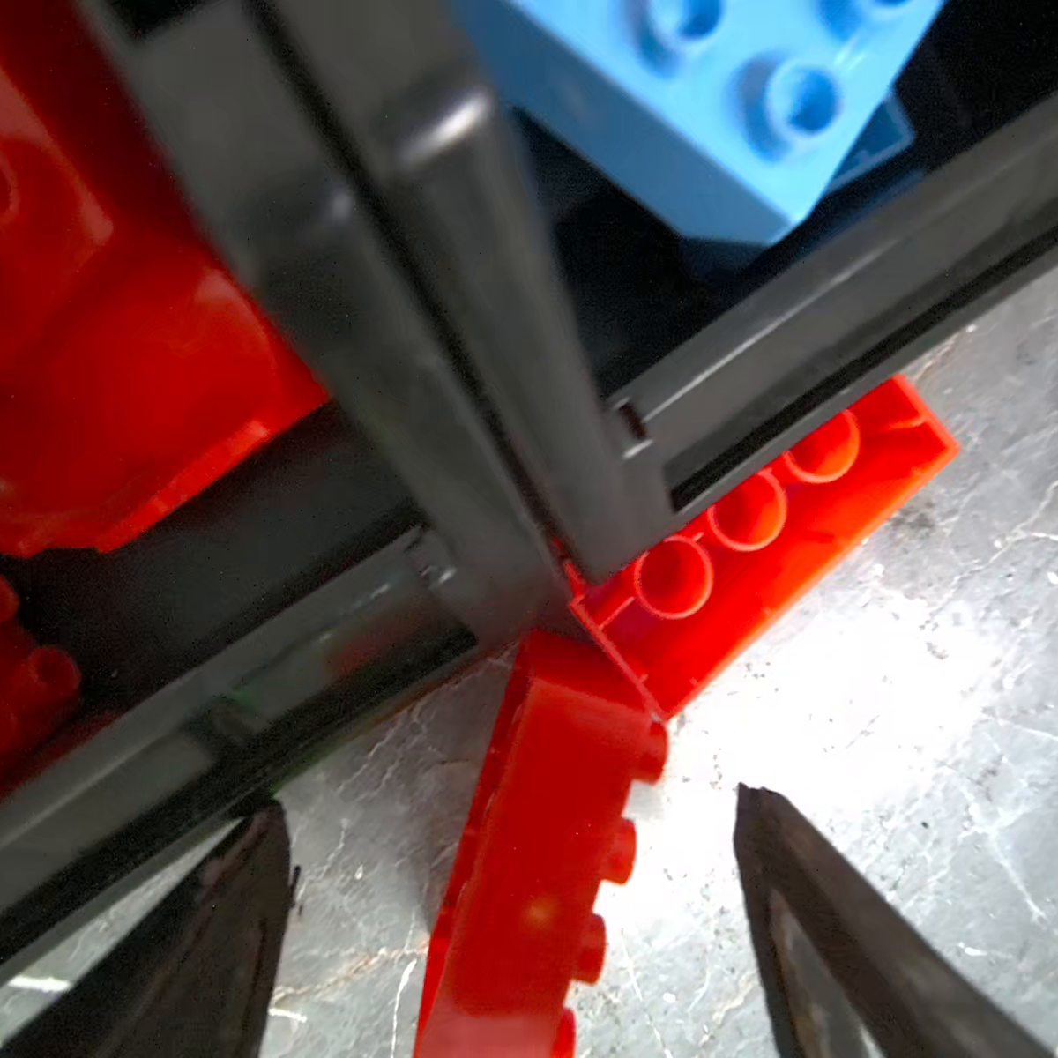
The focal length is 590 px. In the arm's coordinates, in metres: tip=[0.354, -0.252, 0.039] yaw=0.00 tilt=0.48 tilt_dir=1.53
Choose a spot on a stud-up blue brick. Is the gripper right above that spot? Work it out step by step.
Stud-up blue brick: pixel (718, 100)
Where the gripper would land: (516, 844)
Offset right in the picture: about 0.023 m
Offset up in the picture: about 0.095 m
Picture right, in the arm's axes = (cos(yaw), sin(yaw)) = (cos(0.00), sin(0.00)) = (1.000, 0.000)
Picture up, in the arm's axes = (-sin(yaw), cos(yaw)) = (0.000, 1.000)
Move = offset right * picture right + offset up * picture up = 0.023 * (1.000, 0.000) + 0.095 * (0.000, 1.000) = (0.023, 0.095) m
Target = tip + move = (0.354, -0.252) + (0.023, 0.095) = (0.377, -0.157) m
Distance to move = sqrt(0.023^2 + 0.095^2) = 0.098 m
Lined up (within 0.02 m)? 0.098 >= 0.02, so no
